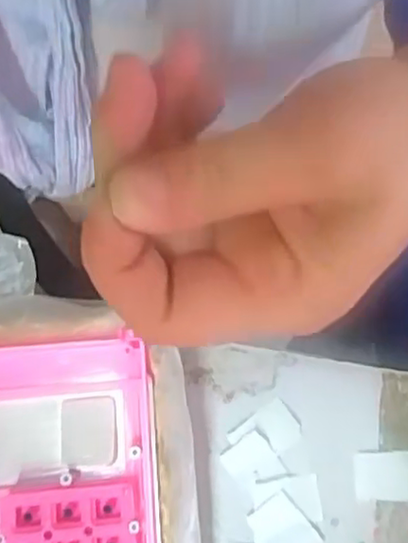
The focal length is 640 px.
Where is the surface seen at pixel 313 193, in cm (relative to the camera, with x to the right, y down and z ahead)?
(2.7, -1.9, 15.5)

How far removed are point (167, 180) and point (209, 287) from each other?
3.1cm

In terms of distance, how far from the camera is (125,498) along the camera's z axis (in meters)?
0.26

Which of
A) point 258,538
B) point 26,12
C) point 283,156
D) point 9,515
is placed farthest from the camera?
point 258,538

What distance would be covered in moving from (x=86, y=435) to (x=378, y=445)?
13.2 centimetres

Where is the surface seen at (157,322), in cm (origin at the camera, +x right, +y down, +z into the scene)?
(-1.2, 1.3, 16.5)

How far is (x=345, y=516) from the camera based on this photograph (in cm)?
29.4

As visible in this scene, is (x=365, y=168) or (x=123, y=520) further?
(x=123, y=520)

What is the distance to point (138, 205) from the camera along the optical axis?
152 mm

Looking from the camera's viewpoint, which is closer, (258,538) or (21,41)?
(21,41)

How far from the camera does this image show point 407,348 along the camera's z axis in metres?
0.56

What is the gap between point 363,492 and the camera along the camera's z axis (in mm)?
296

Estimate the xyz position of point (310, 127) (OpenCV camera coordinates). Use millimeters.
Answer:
(27, -36, 157)

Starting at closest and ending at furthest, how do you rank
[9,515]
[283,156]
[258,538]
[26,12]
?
[283,156] < [26,12] < [9,515] < [258,538]

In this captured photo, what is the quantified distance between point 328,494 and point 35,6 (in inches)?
9.26

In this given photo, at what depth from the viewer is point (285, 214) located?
0.17m

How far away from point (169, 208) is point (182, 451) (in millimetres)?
143

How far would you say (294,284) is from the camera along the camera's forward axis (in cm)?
16.5

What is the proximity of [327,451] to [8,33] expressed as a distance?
22.1cm

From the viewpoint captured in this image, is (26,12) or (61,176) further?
(61,176)

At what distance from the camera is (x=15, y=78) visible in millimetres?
239

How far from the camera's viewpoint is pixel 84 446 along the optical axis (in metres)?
0.27

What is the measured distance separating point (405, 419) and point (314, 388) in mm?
44
